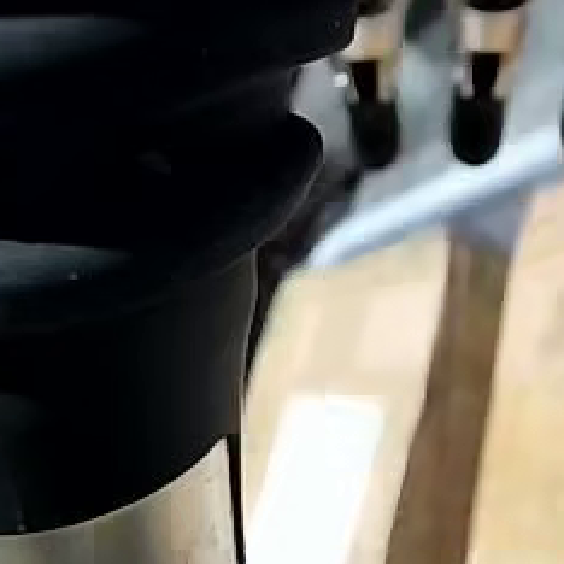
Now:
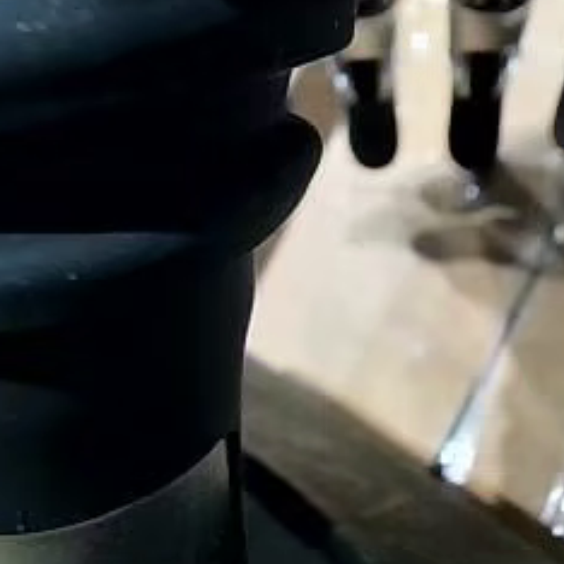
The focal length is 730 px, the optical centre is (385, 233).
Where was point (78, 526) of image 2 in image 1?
on the gripper
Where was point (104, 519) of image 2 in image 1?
on the gripper
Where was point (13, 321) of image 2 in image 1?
on the gripper
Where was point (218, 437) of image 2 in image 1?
on the gripper
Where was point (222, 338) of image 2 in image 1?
on the gripper
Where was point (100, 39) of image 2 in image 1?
on the gripper
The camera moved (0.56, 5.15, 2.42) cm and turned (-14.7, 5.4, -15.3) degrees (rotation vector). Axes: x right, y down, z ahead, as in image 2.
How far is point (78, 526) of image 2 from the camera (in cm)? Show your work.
Same point in image 1: it moves with the camera, so can't triangulate
Depth by eye ≈ 7.0 cm
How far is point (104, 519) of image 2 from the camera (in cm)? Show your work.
Same point in image 1: it moves with the camera, so can't triangulate
Depth by eye ≈ 7.1 cm
